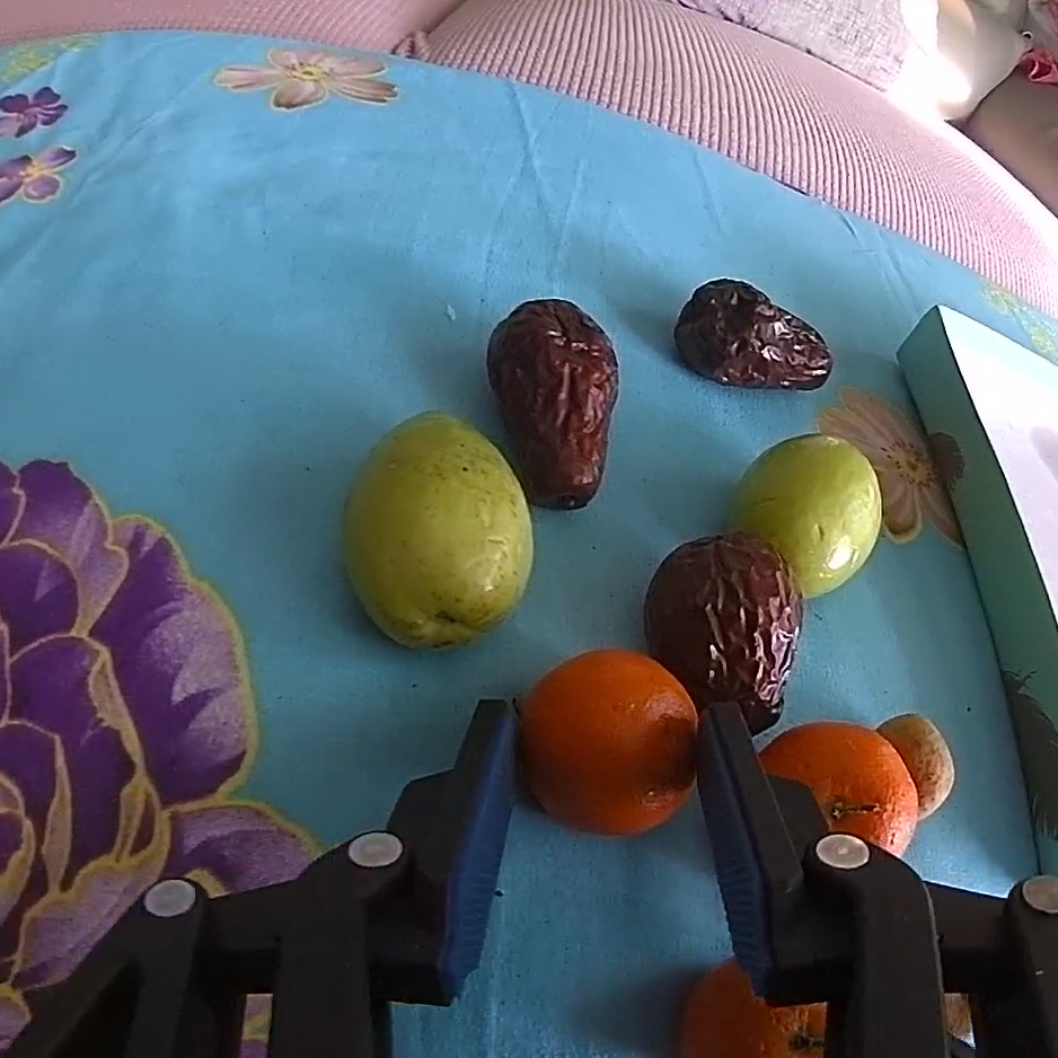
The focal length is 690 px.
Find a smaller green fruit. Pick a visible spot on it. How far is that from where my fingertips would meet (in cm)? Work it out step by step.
Where the fingertips would meet: pixel (598, 718), depth ≈ 13.1 cm
Smaller green fruit: pixel (810, 493), depth ≈ 16.1 cm
Ahead = object depth - fingertip depth = 16.1 - 13.1 = 3.0 cm
Right of the fingertips ≈ 5.1 cm
Down from the fingertips ≈ -4.6 cm
Total distance = √(ahead² + right² + down²) = √(3.0² + 5.1² + (-4.6)²) = 7.5 cm
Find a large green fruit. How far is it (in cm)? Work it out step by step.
Position in the image: (433, 513)
Edges: (386, 436), (484, 631)
Span in pixels = √((484 - 386)² + (631 - 436)²) = 218 px
Physical span ≈ 4.2 cm
Distance from the camera = focal length · physical span / span in pixels = 690 · 4.2 / 218 = 13.3 cm
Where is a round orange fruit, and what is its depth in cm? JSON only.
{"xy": [754, 1054], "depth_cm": 9.3}
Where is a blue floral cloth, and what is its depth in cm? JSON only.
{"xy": [52, 366], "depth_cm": 13.4}
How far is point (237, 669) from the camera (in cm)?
11.8
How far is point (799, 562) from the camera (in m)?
0.16
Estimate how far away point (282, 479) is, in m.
0.14
